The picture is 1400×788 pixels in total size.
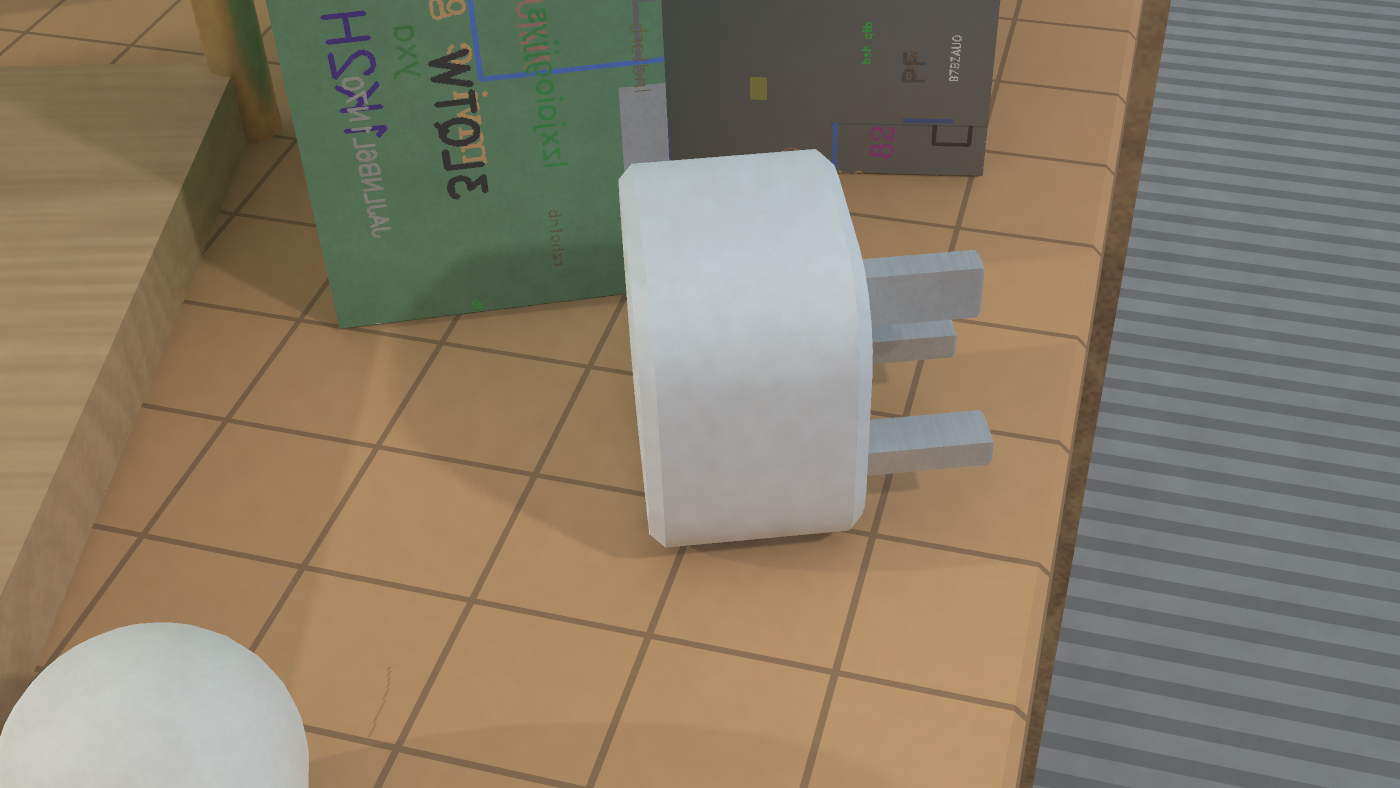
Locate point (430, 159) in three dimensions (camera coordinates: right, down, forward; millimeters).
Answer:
(-39, -34, 239)

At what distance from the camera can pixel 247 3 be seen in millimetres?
283

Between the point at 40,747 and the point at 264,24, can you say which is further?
the point at 264,24

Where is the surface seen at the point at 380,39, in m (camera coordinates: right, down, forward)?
(-0.044, -0.049, 0.225)

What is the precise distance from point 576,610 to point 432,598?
1.9cm

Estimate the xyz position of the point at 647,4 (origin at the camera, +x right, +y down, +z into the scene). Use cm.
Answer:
(-0.7, -5.4, 22.8)

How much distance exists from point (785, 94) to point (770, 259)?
0.292 ft

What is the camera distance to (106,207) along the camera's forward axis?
0.259m

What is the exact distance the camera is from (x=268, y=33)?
1.080 feet

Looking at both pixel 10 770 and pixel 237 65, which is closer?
pixel 10 770

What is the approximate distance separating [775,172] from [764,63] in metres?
0.070

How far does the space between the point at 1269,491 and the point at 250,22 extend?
1247mm

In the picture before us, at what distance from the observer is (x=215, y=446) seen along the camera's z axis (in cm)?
23.8

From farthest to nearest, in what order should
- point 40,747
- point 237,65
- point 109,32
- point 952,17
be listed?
point 109,32
point 237,65
point 952,17
point 40,747

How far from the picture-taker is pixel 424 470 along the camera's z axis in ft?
0.763

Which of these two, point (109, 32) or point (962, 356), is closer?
point (962, 356)

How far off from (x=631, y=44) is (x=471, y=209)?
0.036m

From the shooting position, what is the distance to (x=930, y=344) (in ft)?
0.751

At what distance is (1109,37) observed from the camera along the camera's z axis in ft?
1.044

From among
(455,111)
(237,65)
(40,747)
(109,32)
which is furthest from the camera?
(109,32)

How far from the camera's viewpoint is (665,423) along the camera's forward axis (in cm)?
19.5

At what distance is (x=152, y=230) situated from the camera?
0.833 ft

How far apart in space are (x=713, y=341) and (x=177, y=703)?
7.1 cm
